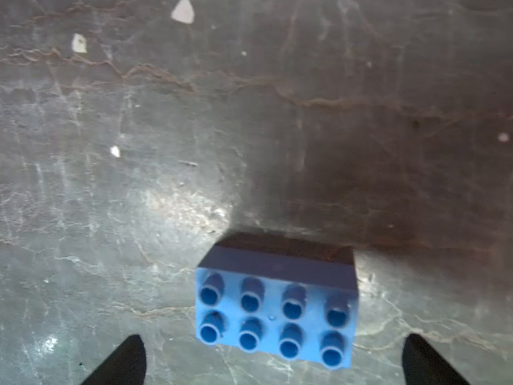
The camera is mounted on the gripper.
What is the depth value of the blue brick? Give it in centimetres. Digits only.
11.8
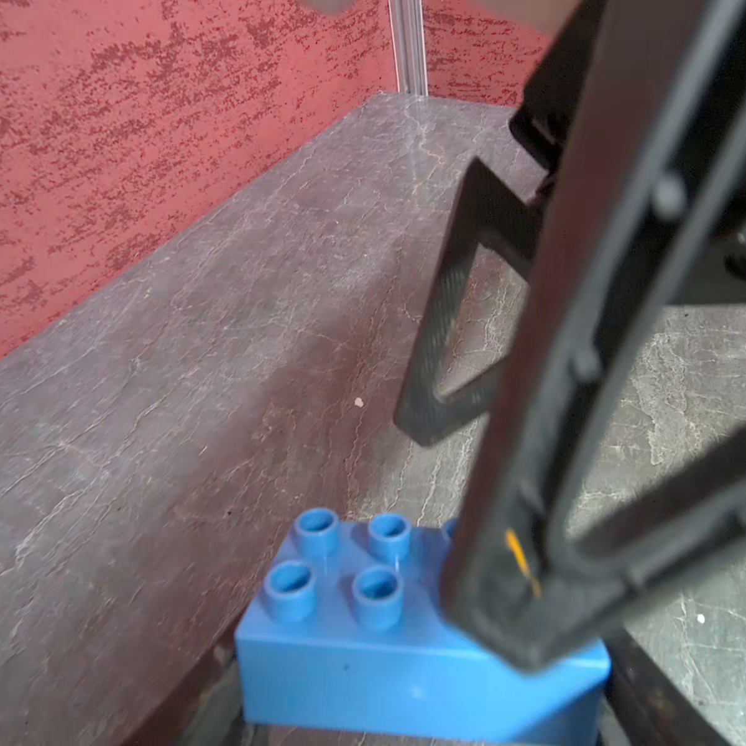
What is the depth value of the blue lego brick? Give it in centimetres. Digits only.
6.9
